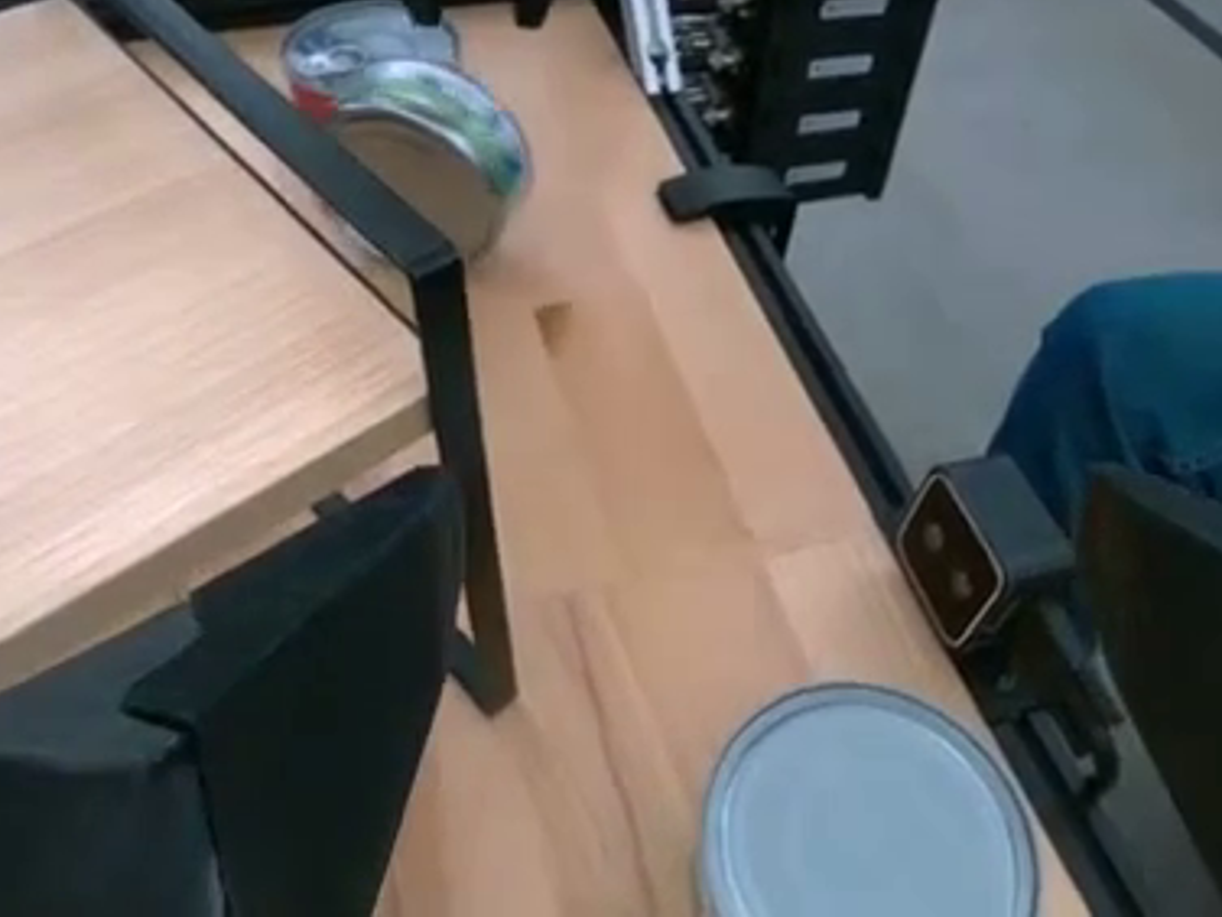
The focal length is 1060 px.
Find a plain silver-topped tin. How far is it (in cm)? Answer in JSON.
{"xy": [869, 804], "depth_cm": 27.5}
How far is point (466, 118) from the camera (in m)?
0.40
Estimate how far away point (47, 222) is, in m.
0.24
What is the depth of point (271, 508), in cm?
19.5
